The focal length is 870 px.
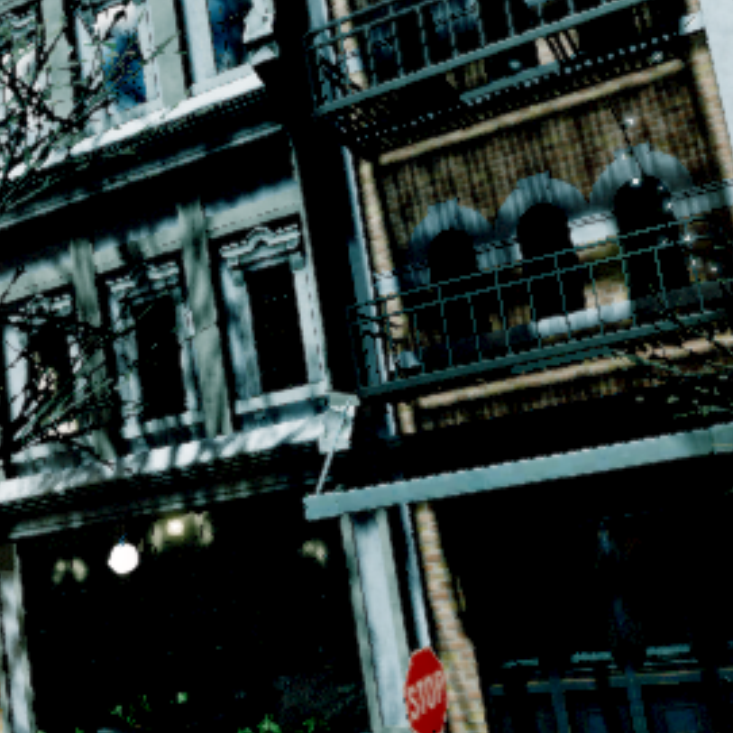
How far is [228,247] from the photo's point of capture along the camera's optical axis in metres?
9.82

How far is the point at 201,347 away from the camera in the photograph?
9.83 m

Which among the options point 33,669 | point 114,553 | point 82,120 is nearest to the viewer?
point 82,120

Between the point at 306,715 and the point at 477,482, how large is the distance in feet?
15.9

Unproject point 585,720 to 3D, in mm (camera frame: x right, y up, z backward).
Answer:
(2131, -3410, -8170)

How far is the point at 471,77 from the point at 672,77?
2.02 meters

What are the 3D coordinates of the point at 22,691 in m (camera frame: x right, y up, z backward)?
(-4.10, -3.91, -10.71)

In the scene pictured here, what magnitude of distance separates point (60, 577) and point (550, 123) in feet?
25.4

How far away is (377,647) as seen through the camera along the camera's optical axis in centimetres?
856

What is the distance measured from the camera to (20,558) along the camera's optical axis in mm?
10835

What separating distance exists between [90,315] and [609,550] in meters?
6.54

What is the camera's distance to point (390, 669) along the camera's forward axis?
8.49 meters

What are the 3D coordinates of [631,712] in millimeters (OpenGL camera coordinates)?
(2508, -3247, -7934)

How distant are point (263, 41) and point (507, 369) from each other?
4129 mm

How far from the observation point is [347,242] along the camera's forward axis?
926 cm

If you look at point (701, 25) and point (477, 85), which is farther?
point (477, 85)

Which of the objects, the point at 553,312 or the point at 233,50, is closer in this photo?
the point at 553,312

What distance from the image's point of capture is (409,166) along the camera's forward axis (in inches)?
361

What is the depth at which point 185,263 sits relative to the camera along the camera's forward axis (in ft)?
32.8

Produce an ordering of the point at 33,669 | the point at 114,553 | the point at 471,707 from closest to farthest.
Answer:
the point at 471,707, the point at 114,553, the point at 33,669

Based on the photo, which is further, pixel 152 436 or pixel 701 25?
pixel 152 436

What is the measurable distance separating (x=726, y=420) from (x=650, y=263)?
1.65m

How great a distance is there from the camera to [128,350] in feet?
34.4
